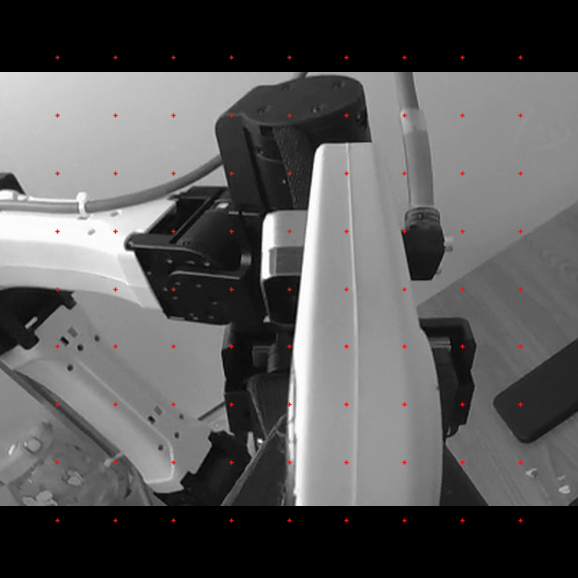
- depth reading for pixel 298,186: 25.2 cm
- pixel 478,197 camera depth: 80.0 cm
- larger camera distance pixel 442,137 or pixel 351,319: pixel 442,137
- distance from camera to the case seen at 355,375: 6.2 cm
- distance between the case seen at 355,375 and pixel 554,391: 53.5 cm
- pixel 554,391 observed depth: 52.7 cm
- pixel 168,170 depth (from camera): 76.2 cm
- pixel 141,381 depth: 53.7 cm
